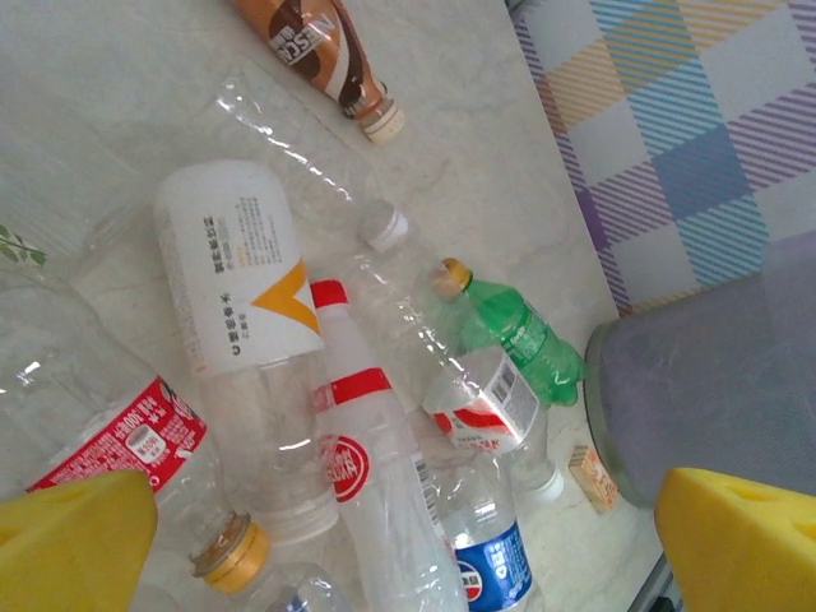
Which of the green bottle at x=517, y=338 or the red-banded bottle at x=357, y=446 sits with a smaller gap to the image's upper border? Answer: the green bottle
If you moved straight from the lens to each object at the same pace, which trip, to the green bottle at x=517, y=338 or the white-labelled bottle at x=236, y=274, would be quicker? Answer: the white-labelled bottle
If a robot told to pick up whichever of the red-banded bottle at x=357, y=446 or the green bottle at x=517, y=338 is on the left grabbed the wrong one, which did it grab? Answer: the green bottle
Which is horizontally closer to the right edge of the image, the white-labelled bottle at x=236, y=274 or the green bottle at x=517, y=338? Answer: the green bottle
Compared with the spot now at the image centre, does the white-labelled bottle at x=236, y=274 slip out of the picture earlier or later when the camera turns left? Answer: later
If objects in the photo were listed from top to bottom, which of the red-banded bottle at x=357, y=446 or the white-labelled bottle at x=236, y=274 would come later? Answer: the red-banded bottle
